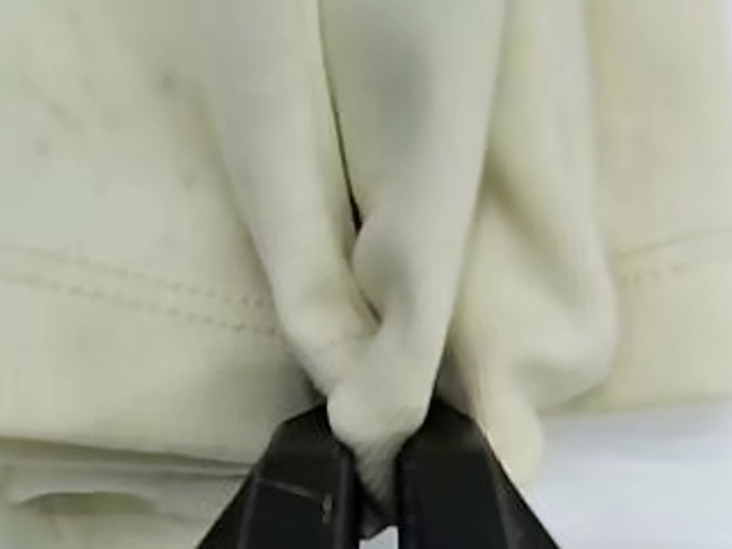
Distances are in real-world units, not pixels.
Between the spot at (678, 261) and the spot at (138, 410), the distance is 0.077 meters.
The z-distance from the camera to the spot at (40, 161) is 0.098 meters.
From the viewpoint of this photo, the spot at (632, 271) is 0.099 meters away.
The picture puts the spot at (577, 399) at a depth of 0.100 meters.
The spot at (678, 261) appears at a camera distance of 0.100 meters.
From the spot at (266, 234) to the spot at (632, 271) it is 0.052 meters.
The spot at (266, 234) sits 0.087 meters from the camera.
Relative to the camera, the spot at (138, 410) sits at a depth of 0.088 meters.
